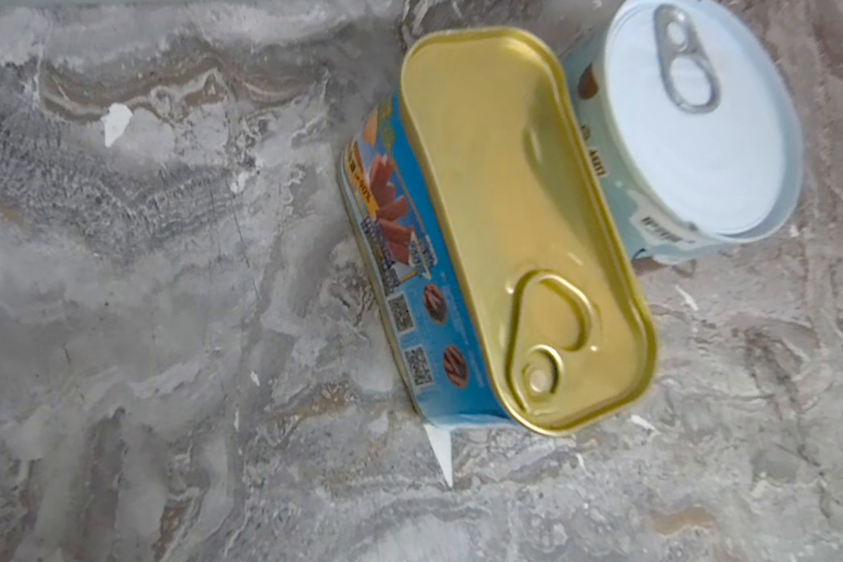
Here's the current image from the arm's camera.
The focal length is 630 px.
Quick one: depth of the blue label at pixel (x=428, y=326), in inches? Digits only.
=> 6.8
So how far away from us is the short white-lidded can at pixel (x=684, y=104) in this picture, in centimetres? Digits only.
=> 18.1
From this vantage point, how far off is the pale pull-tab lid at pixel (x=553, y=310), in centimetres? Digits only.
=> 16.2
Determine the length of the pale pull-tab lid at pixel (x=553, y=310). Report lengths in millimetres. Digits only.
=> 35
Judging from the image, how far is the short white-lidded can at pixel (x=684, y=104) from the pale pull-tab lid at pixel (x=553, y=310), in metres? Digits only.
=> 0.073
